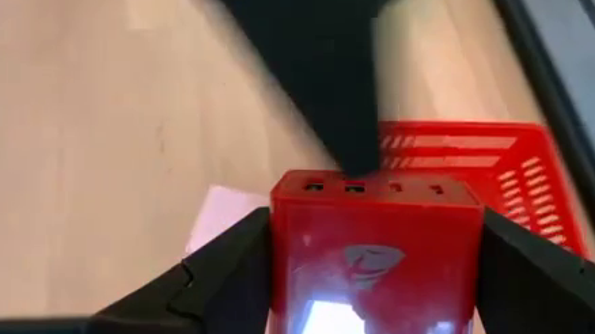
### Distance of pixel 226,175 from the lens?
It's about 12.3 inches away.

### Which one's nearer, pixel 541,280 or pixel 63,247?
Pixel 541,280 is closer to the camera.

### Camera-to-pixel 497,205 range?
Around 12.8 inches.

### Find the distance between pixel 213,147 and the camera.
Around 12.6 inches.

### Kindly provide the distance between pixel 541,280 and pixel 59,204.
Around 11.5 inches, point to point.

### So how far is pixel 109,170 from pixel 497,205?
It comes to 11.0 inches.

